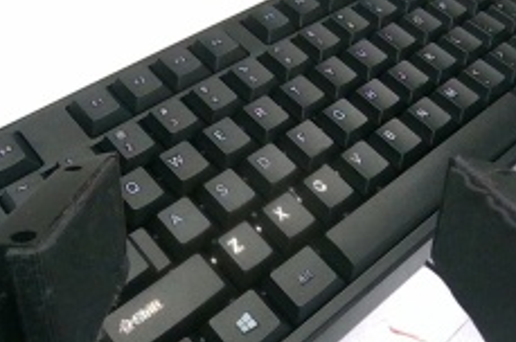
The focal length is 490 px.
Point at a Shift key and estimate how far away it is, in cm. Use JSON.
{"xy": [154, 320], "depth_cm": 14.0}
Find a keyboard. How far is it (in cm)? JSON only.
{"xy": [285, 127], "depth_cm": 18.3}
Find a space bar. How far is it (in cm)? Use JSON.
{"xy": [393, 214], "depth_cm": 16.7}
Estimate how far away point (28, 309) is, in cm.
7.8
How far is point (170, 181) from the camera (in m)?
0.167
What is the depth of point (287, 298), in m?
0.148
